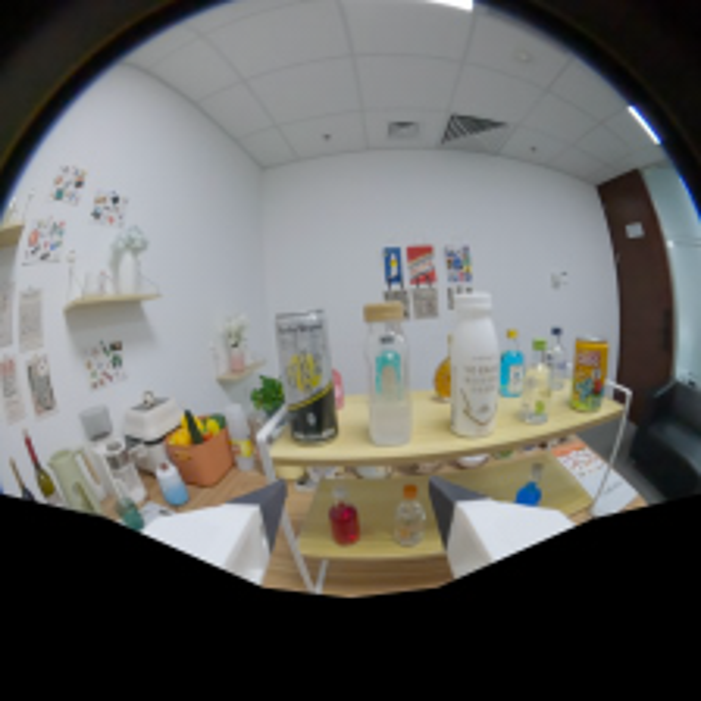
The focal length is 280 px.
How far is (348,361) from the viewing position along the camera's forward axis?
2.146 meters

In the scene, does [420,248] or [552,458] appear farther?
[420,248]

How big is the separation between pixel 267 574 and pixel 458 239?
225.1 centimetres

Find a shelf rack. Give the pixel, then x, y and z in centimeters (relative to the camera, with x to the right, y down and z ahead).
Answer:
[470,445], at (12.1, 9.4, 24.5)

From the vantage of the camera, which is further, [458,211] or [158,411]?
[458,211]

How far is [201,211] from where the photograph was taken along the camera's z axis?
46.94 inches

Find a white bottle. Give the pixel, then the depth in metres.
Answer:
[474,367], 0.248 metres

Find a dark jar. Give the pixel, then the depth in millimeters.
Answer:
(308, 377), 271 millimeters

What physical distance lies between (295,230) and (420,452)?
214.2cm

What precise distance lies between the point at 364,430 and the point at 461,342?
152mm

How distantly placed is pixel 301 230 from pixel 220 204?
766mm

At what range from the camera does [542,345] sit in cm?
25.2

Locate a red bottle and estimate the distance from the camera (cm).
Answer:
[345,521], 30.1 cm

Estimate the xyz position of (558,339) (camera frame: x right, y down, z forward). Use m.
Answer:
(0.326, -0.020, 0.336)

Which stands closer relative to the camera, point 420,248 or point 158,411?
point 158,411

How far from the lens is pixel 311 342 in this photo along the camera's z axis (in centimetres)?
26.6

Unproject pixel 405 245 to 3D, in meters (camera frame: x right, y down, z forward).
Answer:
(0.417, -0.818, 1.954)

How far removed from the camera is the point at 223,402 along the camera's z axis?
142.9 cm

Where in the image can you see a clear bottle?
(389, 377)

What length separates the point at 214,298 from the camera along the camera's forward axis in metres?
1.393

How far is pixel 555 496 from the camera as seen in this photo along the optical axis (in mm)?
303

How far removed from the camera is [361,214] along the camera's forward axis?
1.948m
